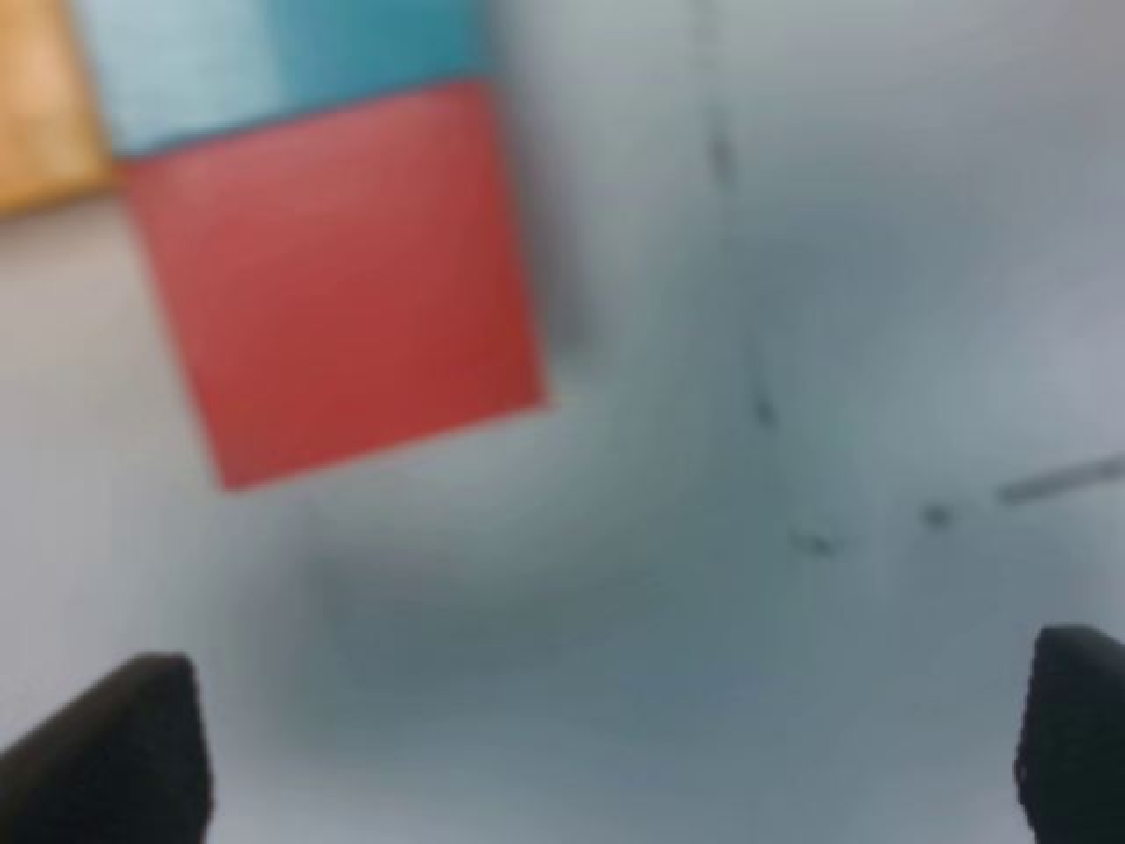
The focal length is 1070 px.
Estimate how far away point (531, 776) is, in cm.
17.2
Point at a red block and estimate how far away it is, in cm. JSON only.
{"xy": [334, 250], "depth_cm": 12.8}
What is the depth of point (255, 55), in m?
0.121
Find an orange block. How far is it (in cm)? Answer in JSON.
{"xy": [53, 150], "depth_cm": 12.0}
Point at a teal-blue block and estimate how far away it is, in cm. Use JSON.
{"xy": [188, 71], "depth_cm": 12.1}
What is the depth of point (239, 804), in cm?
16.4
